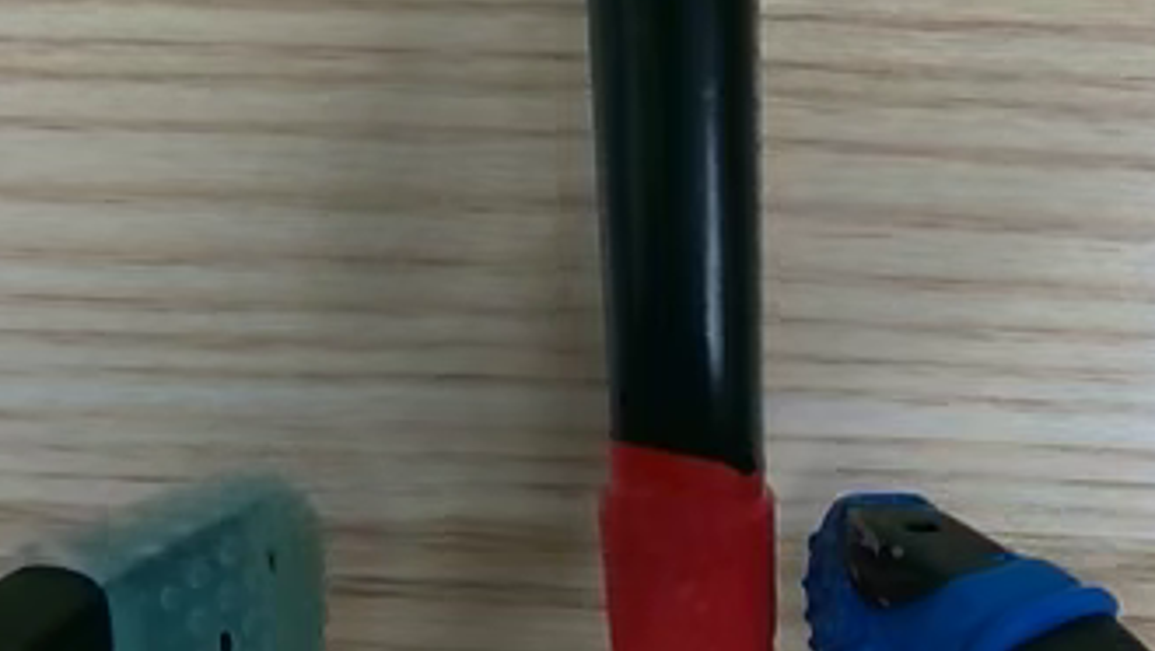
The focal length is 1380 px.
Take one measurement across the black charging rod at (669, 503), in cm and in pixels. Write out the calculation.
Real size ≈ 1.3 cm
Opposite edges: (606, 505), (770, 501)
Size in the image = √((770 - 606)² + (505 - 501)²) = 164 px
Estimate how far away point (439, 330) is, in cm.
13.1
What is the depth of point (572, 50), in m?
0.118
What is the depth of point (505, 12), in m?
0.116
